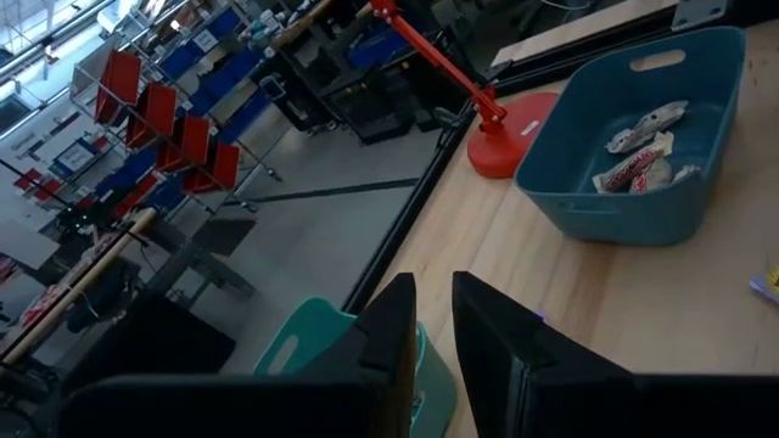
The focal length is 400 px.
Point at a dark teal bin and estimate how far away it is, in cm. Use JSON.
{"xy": [612, 93], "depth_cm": 42.7}
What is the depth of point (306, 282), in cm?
235.3
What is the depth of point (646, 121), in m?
0.395
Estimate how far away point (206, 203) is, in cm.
461.8
